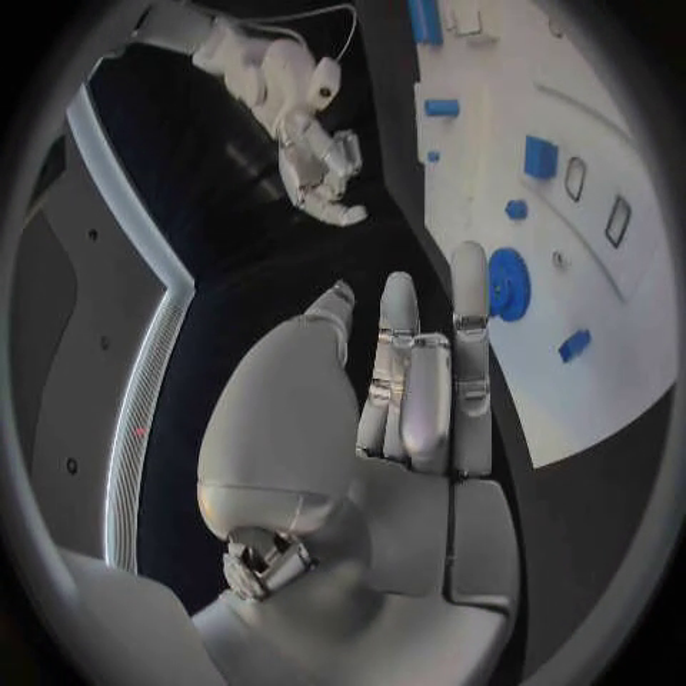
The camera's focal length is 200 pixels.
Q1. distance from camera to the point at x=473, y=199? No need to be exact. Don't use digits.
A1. eighteen centimetres

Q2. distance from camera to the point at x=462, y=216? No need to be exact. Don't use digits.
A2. twenty-two centimetres

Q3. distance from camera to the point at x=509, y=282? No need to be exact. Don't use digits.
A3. fourteen centimetres

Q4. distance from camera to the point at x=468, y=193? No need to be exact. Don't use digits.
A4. nineteen centimetres

